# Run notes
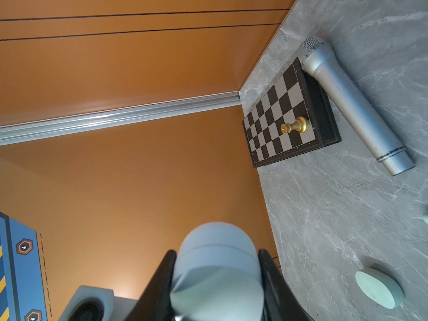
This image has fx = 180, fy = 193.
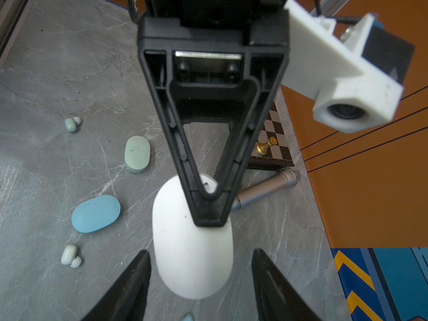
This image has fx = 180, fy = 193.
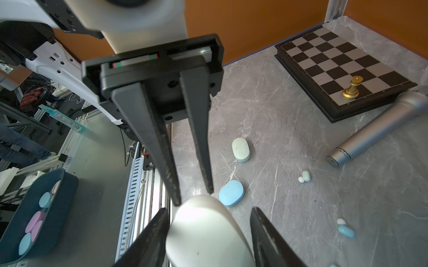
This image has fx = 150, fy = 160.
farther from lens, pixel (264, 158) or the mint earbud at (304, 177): Pixel (264, 158).
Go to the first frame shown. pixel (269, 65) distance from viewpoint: 472 millimeters.
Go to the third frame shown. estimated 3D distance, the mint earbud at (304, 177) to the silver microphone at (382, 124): 178 millimeters.
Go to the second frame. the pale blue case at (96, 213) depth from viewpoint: 235 millimeters.
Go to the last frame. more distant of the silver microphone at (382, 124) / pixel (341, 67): Pixel (341, 67).
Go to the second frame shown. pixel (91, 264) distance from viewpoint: 234 millimeters.
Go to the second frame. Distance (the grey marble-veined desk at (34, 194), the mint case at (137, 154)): 142 millimeters.
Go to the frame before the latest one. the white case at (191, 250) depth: 87 millimeters.
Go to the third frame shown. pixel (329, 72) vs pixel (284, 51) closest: Pixel (329, 72).
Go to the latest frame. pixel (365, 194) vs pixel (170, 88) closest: Pixel (170, 88).
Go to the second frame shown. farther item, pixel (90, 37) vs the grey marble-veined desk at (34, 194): Pixel (90, 37).
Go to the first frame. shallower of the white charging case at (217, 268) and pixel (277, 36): The white charging case at (217, 268).
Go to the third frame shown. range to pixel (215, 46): 115 millimeters.
